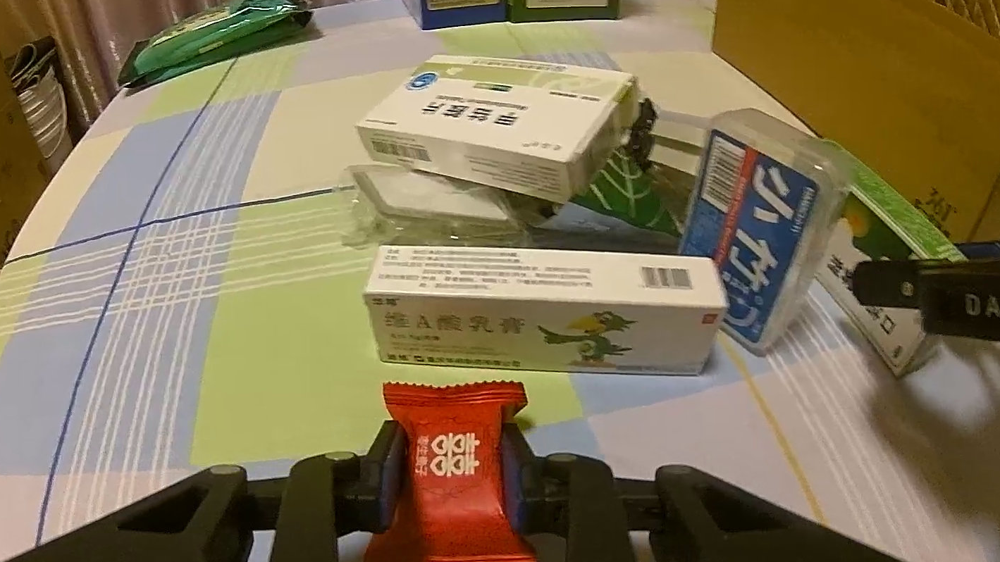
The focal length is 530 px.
Query: To reach the green wipes pack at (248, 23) starting at the red candy packet at (452, 529), which would be the wrong way to move in the image, left or right?
Result: Right
Query: From the camera's view, to catch the red candy packet at (452, 529) before it topples sideways into the green wipes pack, put the support on its left or right side?
Result: Left
